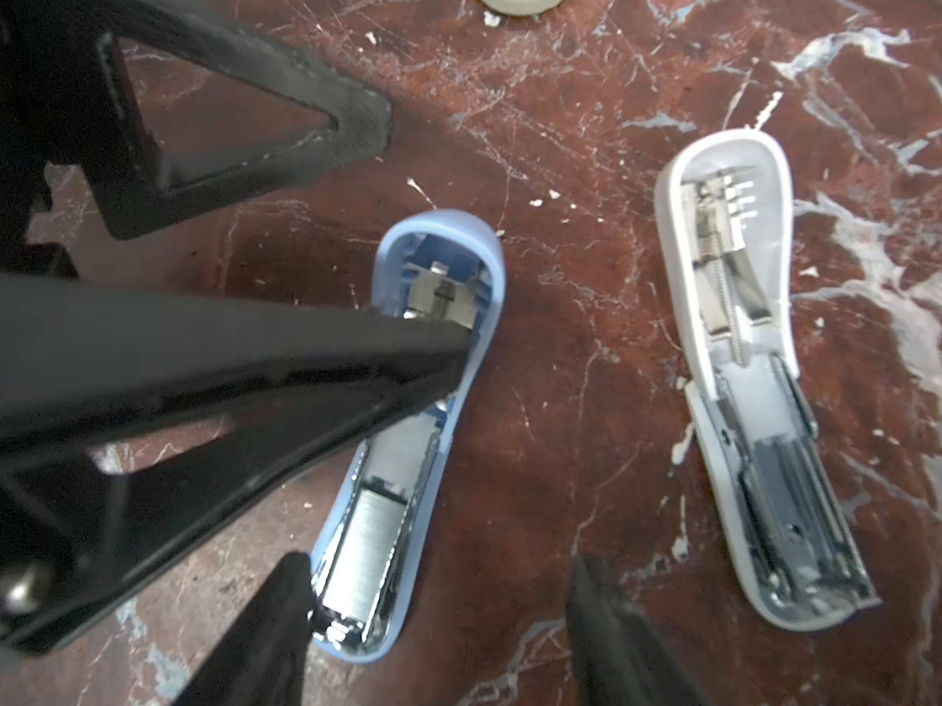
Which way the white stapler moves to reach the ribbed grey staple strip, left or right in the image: left.
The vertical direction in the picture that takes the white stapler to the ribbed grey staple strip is down.
